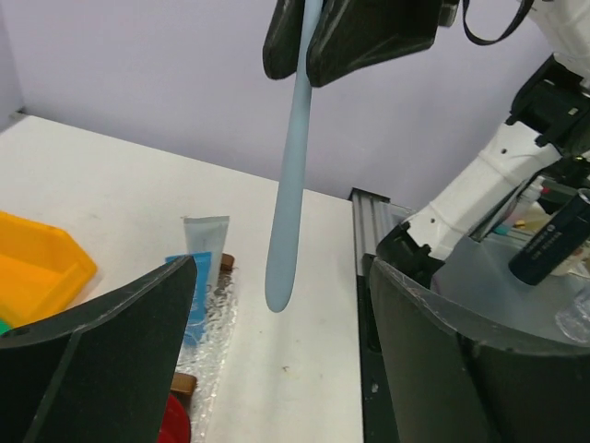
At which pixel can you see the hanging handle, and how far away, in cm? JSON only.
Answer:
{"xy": [290, 185], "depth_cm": 16.3}

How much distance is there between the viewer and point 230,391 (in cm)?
43.8

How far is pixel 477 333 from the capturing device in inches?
2.94

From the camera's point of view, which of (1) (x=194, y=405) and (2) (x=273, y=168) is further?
(2) (x=273, y=168)

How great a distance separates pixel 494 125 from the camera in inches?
27.87

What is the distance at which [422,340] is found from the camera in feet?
0.291

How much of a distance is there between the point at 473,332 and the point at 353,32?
0.107 meters

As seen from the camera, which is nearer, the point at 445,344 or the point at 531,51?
the point at 445,344

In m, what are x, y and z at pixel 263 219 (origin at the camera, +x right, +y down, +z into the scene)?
(-0.056, -0.012, 0.683)

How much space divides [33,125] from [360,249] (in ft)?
2.265

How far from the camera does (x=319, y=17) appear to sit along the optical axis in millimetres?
128

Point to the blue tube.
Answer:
(198, 287)

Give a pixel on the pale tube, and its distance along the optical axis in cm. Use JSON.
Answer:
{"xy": [205, 242], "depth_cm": 40.5}

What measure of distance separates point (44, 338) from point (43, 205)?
616 mm

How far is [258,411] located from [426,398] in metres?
0.395

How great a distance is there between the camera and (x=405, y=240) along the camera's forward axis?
20.26 inches

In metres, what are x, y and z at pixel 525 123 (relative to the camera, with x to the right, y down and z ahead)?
(0.277, -0.122, 0.427)

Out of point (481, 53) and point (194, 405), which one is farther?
point (481, 53)

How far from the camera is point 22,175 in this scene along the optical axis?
1.987ft

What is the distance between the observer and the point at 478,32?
60.2 centimetres
